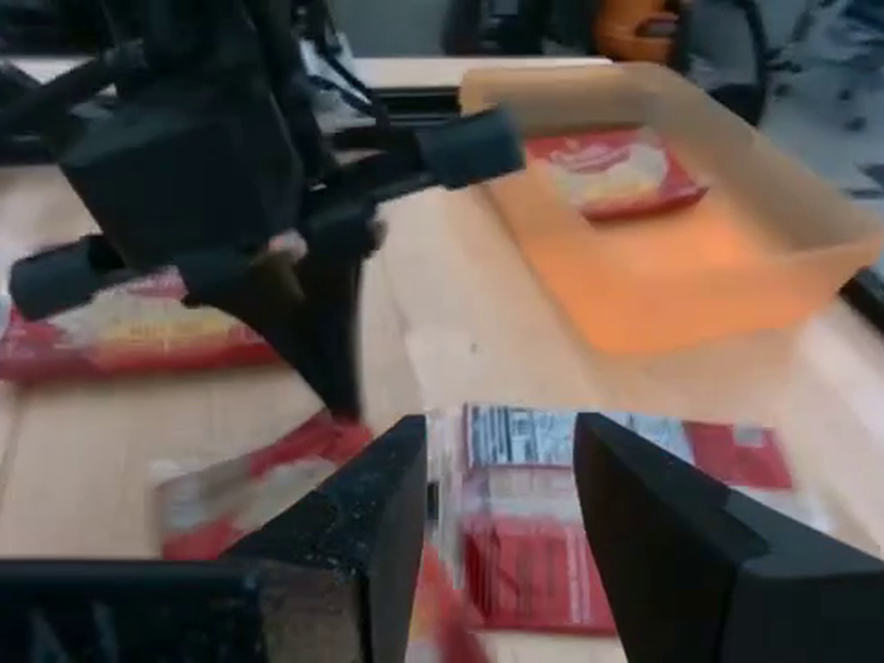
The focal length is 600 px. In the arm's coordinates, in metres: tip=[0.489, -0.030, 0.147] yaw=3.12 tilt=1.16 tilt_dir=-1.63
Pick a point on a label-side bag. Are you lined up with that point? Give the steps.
Label-side bag: pixel (494, 463)
Spot straight below the gripper: below the image
Error right in the image ~ 0.025 m
Error up in the image ~ 0.090 m
Image right, in the arm's axes = (cos(yaw), sin(yaw)) = (cos(3.12), sin(3.12)) = (-1.000, 0.022)
Image up, in the arm's axes = (-sin(yaw), cos(yaw)) = (-0.022, -1.000)
Move = error right * image right + error up * image up = 0.025 * (-1.000, 0.022) + 0.090 * (-0.022, -1.000) = (-0.027, -0.089) m
Target = tip + move = (0.489, -0.030) + (-0.027, -0.089) = (0.462, -0.119) m
Length of the move = sqrt((-0.027)**2 + (-0.089)**2) = 0.093 m
Lined up (within 0.02 m)? 0.093 >= 0.02, so no
